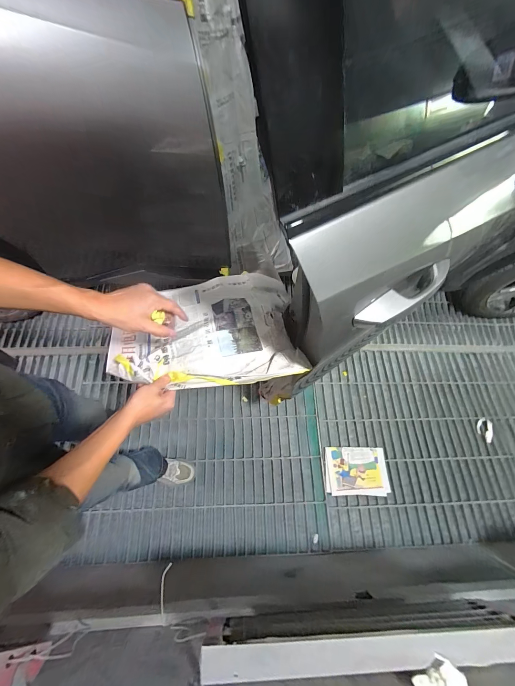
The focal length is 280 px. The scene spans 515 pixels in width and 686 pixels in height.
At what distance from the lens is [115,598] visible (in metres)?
0.82

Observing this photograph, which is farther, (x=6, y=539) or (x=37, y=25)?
(x=37, y=25)

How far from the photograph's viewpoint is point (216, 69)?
2.089ft

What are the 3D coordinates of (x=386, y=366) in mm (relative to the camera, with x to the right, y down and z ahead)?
(681, 125, 1495)

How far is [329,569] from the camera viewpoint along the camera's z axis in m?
1.01

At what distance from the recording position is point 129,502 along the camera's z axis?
1.20 m

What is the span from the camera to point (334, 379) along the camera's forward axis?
1439 mm

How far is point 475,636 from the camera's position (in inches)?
18.73

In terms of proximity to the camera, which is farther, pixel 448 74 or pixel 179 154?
pixel 448 74

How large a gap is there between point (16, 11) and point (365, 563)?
178.4 cm

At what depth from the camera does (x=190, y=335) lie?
0.61 meters

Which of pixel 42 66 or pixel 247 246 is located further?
pixel 247 246

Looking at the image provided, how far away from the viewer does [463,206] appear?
79.4 centimetres

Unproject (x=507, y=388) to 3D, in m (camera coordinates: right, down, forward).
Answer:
(1.340, 0.244, 1.512)

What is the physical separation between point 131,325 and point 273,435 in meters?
1.02

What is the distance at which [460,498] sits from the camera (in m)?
1.25

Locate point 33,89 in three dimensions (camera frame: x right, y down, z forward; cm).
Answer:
(-52.1, -58.9, 65.5)

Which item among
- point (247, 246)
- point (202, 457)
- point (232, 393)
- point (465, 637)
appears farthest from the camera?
point (232, 393)

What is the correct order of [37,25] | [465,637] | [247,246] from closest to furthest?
[465,637] → [37,25] → [247,246]

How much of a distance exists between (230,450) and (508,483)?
128.0 cm

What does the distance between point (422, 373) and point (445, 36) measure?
1.48 m

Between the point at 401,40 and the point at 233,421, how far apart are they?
1839mm

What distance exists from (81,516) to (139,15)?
156.4 cm
